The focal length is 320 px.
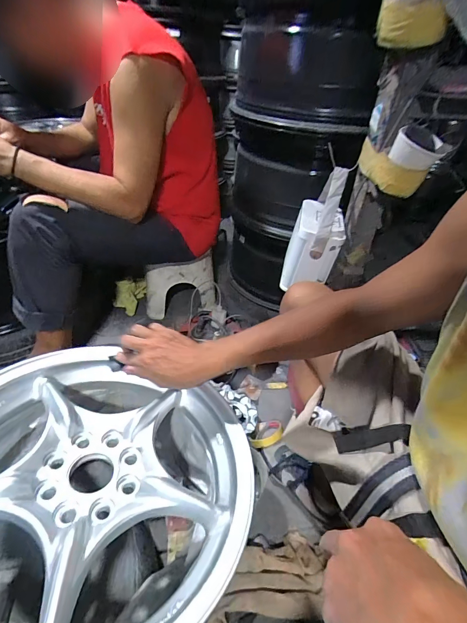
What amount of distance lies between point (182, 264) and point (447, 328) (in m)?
0.791

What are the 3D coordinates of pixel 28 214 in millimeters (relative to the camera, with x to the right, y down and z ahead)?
(-384, -181, 605)

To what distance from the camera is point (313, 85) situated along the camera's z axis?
86.8cm

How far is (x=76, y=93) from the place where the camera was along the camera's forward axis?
987 millimetres

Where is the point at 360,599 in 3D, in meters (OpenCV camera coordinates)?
(0.072, 0.164, 0.184)

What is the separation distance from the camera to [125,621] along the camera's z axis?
40.8cm

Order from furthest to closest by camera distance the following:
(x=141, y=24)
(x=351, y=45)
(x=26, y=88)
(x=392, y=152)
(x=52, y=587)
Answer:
(x=26, y=88), (x=351, y=45), (x=141, y=24), (x=392, y=152), (x=52, y=587)

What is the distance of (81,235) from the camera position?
0.679 m

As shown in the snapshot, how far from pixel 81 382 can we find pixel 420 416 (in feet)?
1.625

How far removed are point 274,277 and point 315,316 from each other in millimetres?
648

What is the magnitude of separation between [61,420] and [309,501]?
1.581 feet

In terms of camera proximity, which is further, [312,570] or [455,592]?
[312,570]

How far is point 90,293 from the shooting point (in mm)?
1050

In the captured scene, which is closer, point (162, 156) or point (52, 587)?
point (52, 587)

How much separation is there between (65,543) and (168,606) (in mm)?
124

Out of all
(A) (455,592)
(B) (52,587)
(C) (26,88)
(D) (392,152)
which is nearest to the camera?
(A) (455,592)

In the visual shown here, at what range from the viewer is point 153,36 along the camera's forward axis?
0.603 m

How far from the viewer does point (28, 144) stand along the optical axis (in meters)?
0.761

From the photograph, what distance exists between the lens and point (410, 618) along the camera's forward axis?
157 mm

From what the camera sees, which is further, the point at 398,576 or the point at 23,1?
the point at 23,1

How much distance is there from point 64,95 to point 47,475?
1105 mm

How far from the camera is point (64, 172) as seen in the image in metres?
0.646

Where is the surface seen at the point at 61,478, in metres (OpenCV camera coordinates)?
(-0.215, 0.209, 0.403)
